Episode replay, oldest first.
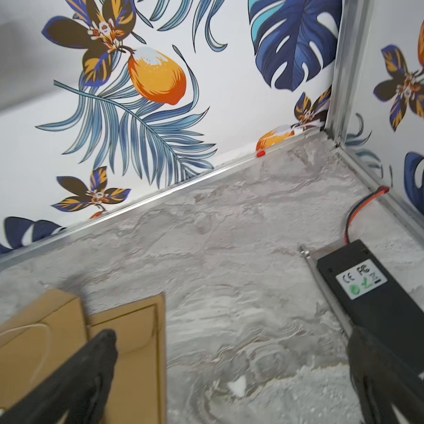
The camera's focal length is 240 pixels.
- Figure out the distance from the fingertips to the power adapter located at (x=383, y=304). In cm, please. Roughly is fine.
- 25 cm.
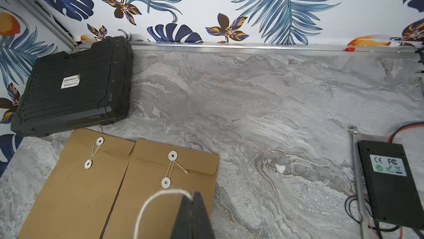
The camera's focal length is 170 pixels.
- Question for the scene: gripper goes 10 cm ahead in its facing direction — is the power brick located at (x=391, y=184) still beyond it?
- Yep.
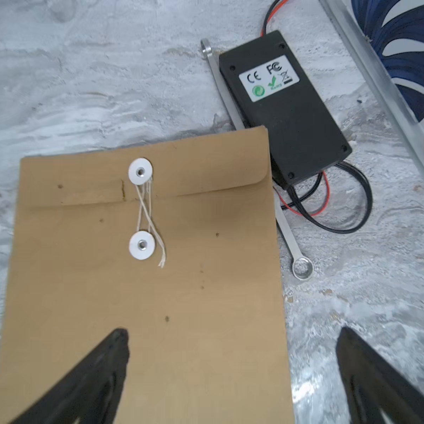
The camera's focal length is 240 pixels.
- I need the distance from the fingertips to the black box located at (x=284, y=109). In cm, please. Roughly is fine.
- 20 cm.
